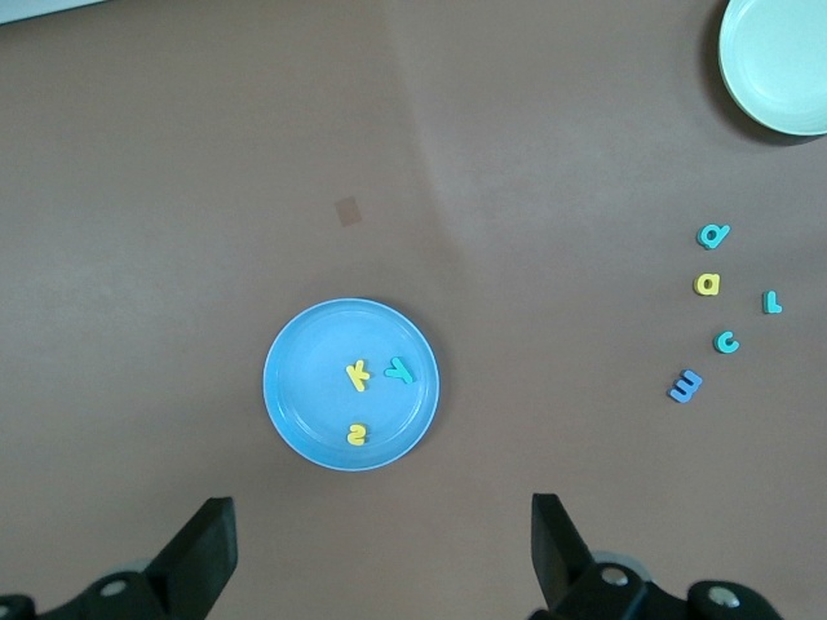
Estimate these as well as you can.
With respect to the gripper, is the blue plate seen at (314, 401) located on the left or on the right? Left
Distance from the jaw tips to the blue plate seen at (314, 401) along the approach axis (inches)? Around 16.3in
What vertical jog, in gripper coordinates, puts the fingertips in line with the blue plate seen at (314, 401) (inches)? Down 2.9in
